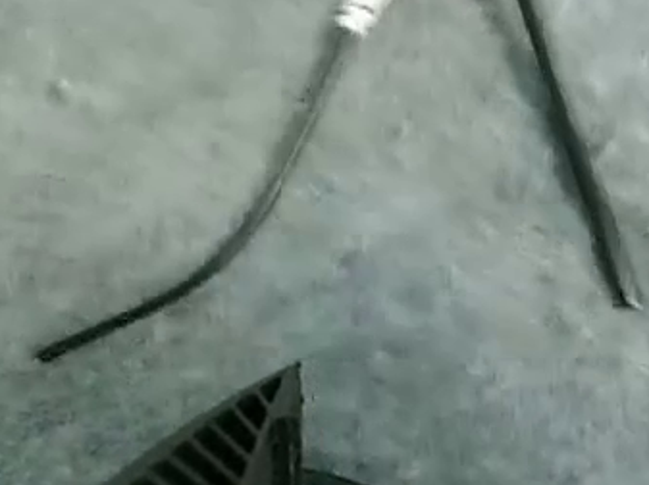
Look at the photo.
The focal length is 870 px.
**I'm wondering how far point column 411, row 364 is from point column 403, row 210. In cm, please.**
4.0

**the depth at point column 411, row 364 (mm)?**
213

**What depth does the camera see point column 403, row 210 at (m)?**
0.225

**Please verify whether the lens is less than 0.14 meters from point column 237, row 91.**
no

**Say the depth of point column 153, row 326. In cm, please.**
22.9

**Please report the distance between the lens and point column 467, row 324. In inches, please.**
8.4

